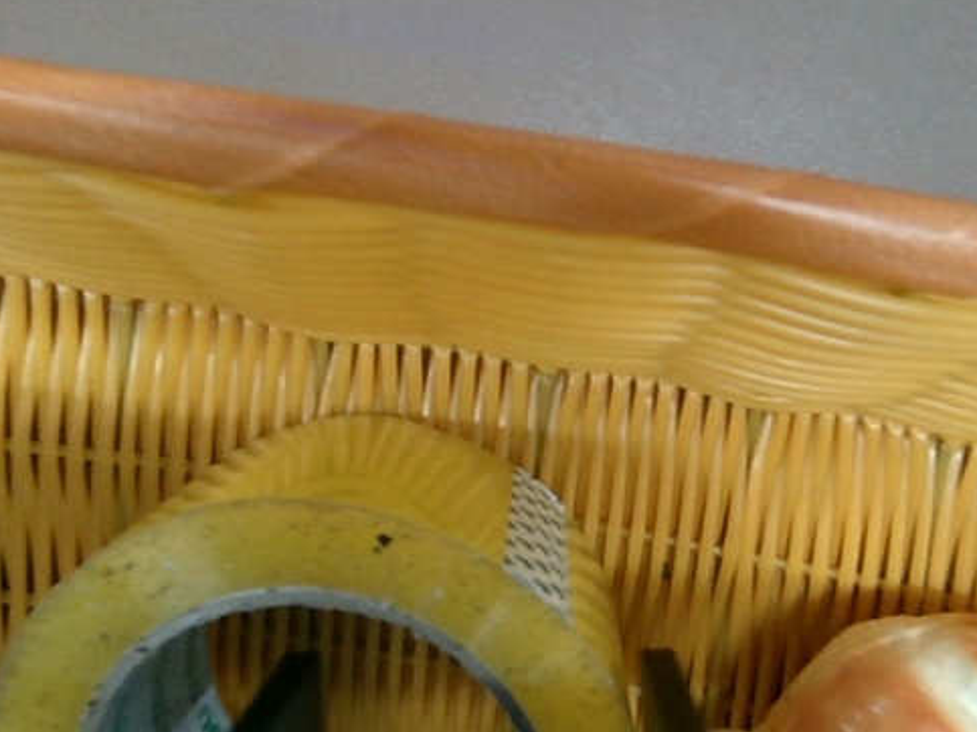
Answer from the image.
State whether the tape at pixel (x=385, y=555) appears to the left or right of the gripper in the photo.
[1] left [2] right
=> 1
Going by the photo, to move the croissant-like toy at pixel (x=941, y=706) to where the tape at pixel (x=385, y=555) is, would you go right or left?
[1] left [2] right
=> 1
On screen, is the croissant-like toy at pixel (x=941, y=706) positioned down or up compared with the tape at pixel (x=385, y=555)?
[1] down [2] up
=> 1
